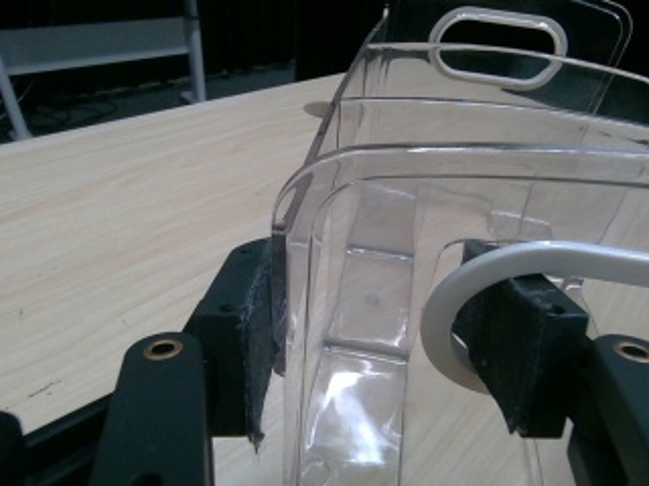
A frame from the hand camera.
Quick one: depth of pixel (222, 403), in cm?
The camera is 7.8 cm from pixel (222, 403).
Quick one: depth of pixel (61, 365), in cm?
The camera is 20.3 cm from pixel (61, 365).
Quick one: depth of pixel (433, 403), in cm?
The camera is 19.9 cm from pixel (433, 403).
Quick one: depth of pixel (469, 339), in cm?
The camera is 8.9 cm from pixel (469, 339).
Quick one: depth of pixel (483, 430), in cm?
The camera is 19.1 cm from pixel (483, 430).
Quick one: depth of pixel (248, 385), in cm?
The camera is 7.7 cm from pixel (248, 385).
